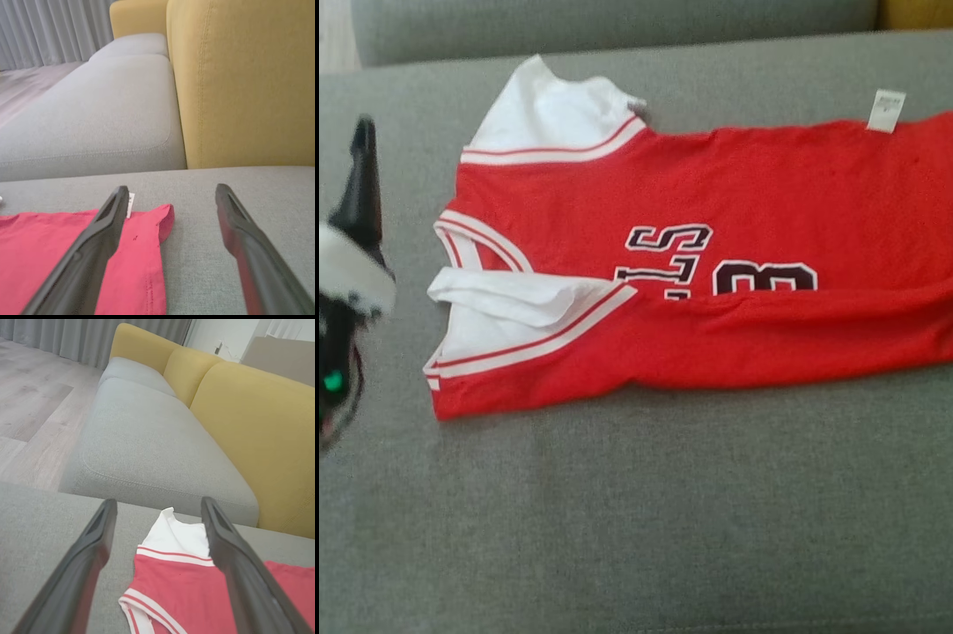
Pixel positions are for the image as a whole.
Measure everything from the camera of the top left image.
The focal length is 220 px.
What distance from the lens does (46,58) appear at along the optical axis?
3482mm

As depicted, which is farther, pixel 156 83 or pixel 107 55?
pixel 107 55

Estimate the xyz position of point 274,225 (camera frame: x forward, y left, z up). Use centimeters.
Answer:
(24.9, -14.3, -8.2)

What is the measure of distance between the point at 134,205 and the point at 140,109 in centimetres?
40.3

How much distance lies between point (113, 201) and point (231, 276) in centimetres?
17.1

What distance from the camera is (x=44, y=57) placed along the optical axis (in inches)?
136.67

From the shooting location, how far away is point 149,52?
146.6 centimetres

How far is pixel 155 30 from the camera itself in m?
2.42

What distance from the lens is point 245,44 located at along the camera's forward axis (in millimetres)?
336

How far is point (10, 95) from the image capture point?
90.84 inches

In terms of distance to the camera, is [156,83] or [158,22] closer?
[156,83]

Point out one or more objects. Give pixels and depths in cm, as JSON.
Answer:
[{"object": "garment", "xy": [20, 262], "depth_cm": 23.6}]

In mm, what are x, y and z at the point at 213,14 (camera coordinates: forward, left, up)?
(336, -85, 217)

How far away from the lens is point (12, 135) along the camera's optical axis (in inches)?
23.47

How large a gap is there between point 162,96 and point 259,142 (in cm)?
43.1

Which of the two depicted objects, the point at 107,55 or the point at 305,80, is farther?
the point at 107,55

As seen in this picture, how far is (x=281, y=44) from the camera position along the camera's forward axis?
32.9 cm

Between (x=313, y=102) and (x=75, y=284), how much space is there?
0.46 m
